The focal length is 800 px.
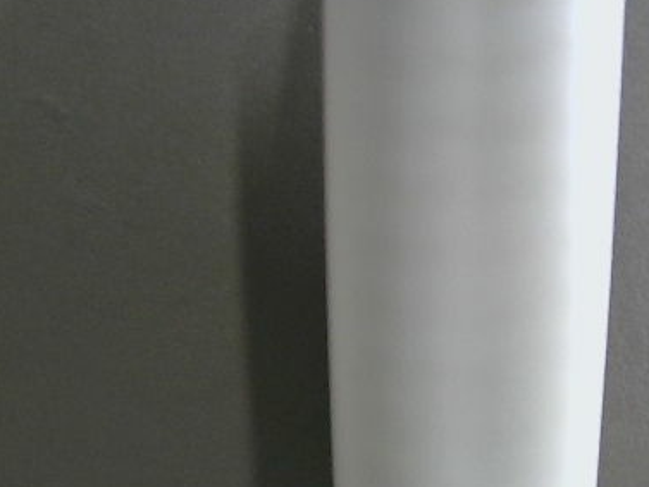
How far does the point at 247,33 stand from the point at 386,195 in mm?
60

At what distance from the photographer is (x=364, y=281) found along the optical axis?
132 millimetres

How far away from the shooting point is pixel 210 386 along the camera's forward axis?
17.1 cm

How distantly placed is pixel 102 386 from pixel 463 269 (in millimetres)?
88

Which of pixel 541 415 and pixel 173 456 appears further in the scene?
pixel 173 456

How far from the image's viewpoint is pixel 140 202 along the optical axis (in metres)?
0.172

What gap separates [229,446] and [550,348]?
7.7cm

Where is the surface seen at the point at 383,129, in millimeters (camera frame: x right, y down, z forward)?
(10, -18, 130)

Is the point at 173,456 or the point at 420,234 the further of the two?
the point at 173,456

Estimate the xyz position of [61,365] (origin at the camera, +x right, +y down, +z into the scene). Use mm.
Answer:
(-56, 26, 173)

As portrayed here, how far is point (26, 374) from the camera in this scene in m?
0.173

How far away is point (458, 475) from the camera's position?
0.409 ft

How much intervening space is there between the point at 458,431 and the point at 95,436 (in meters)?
0.086

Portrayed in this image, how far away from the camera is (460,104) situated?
0.126 metres

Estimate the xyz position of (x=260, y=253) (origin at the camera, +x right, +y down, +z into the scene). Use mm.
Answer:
(-13, 2, 171)

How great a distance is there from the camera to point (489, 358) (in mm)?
125

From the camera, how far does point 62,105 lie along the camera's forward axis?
17.2 centimetres

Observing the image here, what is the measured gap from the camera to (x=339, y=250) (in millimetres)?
136

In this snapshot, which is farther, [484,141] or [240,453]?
[240,453]

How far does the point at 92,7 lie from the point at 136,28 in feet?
0.033

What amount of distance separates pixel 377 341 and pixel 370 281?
0.010 metres
